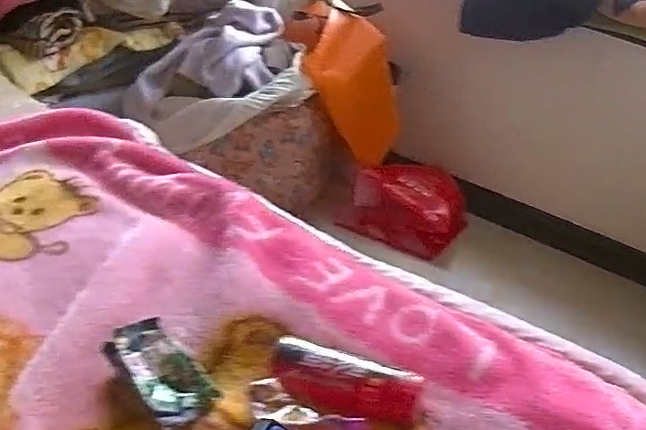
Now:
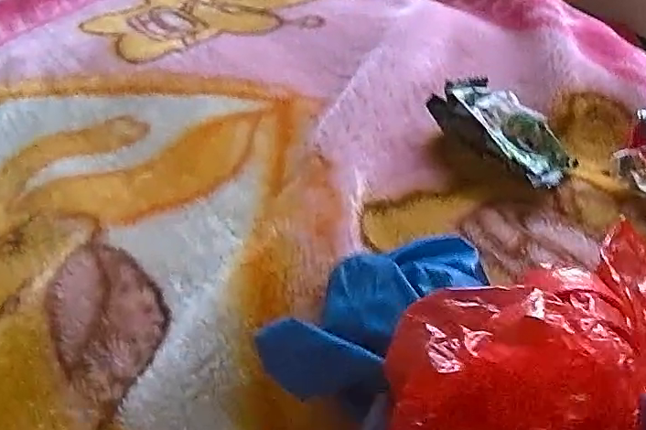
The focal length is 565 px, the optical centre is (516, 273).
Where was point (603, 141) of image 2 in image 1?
[257, 365]
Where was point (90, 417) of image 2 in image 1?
out of view
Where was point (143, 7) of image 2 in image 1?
out of view
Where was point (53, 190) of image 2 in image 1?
out of view
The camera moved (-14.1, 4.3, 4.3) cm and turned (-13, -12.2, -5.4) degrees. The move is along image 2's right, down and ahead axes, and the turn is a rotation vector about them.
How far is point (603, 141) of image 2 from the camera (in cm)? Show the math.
In image 1: (257, 365)
Lens distortion: too large to triangulate
Depth ≈ 31.6 cm
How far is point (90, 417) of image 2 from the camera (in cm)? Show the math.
In image 1: out of view, so can't triangulate
Depth ≈ 13.6 cm
